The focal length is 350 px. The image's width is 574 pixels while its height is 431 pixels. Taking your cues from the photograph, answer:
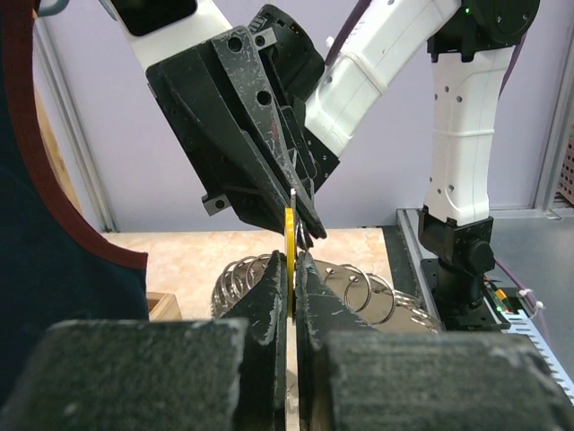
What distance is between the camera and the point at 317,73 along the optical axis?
29.7cm

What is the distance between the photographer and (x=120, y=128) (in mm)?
806

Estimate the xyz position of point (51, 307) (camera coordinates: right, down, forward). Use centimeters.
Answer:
(-21.0, 8.0, 30.2)

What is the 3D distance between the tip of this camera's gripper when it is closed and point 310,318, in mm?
69

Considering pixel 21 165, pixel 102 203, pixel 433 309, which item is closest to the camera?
pixel 21 165

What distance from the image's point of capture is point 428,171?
2.486 feet

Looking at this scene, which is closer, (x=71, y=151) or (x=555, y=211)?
(x=555, y=211)

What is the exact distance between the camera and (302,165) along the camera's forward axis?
0.223 metres

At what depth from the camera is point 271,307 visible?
0.289ft

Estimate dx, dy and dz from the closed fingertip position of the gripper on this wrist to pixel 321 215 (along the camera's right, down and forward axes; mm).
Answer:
(70, -22, 686)

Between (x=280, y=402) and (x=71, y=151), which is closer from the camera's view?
(x=280, y=402)

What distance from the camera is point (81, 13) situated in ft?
2.321

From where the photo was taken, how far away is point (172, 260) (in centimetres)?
70.2

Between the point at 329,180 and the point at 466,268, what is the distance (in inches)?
15.79

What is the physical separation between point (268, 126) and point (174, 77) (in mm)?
55

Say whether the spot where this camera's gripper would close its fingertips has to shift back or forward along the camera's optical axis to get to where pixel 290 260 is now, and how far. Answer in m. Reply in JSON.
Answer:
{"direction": "back", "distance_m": 0.025}

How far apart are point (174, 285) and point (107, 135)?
0.432 m

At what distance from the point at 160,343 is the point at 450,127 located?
0.422 metres

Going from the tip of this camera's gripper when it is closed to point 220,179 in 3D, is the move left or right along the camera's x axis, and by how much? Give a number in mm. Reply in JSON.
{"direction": "left", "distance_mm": 43}

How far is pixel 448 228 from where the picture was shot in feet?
1.423

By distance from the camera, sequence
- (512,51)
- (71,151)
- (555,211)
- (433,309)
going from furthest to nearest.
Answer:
(71,151) > (555,211) > (433,309) > (512,51)

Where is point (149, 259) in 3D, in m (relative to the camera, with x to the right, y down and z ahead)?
(-0.292, 0.088, 0.718)

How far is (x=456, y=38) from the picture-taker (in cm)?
34.6

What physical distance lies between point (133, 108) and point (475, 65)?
27.50 inches

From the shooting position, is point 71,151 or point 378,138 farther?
point 71,151

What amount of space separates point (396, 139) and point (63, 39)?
0.738 metres

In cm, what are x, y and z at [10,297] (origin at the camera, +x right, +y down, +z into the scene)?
(-23.7, 6.9, 29.1)
